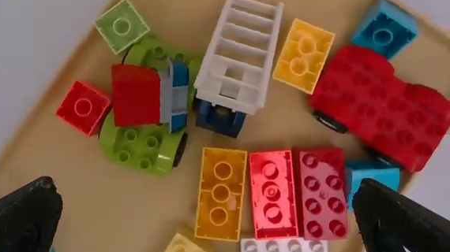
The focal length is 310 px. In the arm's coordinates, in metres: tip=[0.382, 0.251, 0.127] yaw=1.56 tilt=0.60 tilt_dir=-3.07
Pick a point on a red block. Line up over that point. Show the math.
Red block: at (272, 195)
Spot straight below the gripper: (215, 155)
Error right in the image ≈ 0.041 m
Error up in the image ≈ -0.031 m
Image right, in the arm's axes = (cos(yaw), sin(yaw)) = (cos(1.56), sin(1.56)) = (0.011, 1.000)
Image up, in the arm's axes = (-sin(yaw), cos(yaw)) = (-1.000, 0.011)
Move = error right × image right + error up × image up = 0.041 × (0.011, 1.000) + (-0.031) × (-1.000, 0.011) = (0.031, 0.041) m
New position = tip + move = (0.382, 0.251) + (0.031, 0.041) = (0.413, 0.292) m
Distance to move = √(0.031² + 0.041²) = 0.051 m
Lined up already (within 0.02 m)? 0.051 ≥ 0.02, so no
